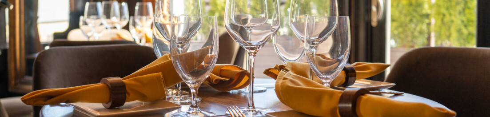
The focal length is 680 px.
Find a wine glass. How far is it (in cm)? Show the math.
Location: (327, 46)
Opposite edges: (326, 86), (328, 16)
Apparent size = sqrt((328 - 326)^2 + (86 - 16)^2) = 70 px
Actual size ≈ 12.6 cm
Distance from the camera = focal length * actual size / apparent size = 680 * 12.6 / 70 = 122.4 cm
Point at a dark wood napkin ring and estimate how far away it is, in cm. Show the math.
Location: (115, 92)
Opposite edges: (113, 77), (117, 106)
Apparent size = sqrt((117 - 113)^2 + (106 - 77)^2) = 29 px
Actual size ≈ 5.2 cm
Distance from the camera = focal length * actual size / apparent size = 680 * 5.2 / 29 = 121.9 cm
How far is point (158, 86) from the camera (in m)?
1.253
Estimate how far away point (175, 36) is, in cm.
118.8
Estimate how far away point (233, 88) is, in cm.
149.5
